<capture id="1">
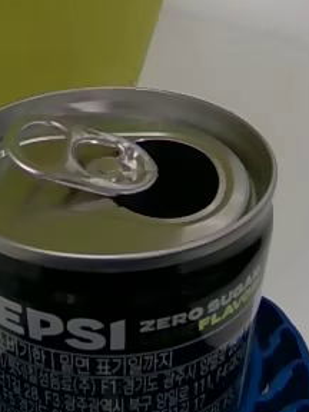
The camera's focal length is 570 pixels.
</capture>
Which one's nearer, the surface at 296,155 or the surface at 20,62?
The surface at 20,62.
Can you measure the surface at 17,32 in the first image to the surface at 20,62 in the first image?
0.012 metres.
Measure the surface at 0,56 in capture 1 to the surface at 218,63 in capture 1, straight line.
0.155 metres.
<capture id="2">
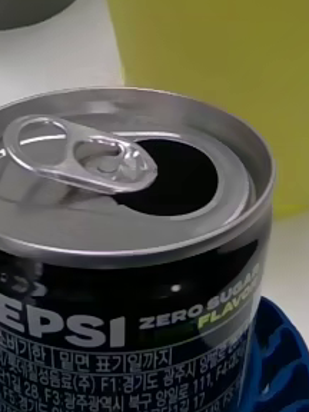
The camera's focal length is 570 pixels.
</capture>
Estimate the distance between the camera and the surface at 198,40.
0.243 metres.
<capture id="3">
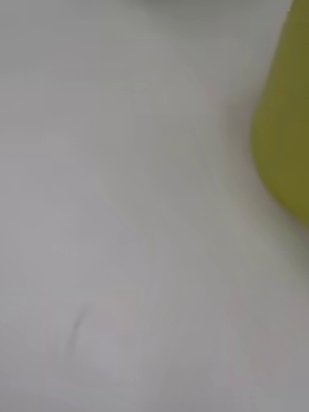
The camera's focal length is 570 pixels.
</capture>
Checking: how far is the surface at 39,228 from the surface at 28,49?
0.163 metres.
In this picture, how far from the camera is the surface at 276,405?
0.412 metres.
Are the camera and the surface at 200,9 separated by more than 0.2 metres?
Yes.
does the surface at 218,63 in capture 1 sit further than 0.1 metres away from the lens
Yes.
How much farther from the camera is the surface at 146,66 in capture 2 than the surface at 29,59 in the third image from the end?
0.126 metres.
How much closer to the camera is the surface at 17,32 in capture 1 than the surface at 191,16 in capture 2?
0.080 metres.
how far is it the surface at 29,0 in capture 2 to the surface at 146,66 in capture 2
0.241 metres.
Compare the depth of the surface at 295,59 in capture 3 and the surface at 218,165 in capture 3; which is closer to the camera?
The surface at 295,59 in capture 3.
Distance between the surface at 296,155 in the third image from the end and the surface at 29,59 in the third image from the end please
0.140 metres.
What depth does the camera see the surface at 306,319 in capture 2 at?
0.353 metres.
